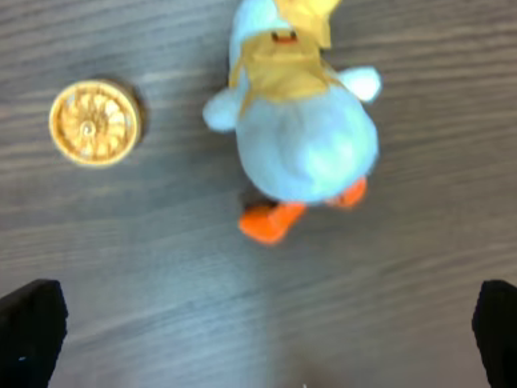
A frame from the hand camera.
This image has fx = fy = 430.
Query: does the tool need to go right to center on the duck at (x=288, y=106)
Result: yes
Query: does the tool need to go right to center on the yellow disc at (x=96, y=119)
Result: no
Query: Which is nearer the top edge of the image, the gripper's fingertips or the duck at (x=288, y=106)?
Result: the duck at (x=288, y=106)
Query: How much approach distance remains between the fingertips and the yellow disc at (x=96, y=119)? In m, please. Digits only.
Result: 0.161
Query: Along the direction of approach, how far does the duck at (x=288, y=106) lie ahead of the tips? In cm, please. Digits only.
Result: 13.2
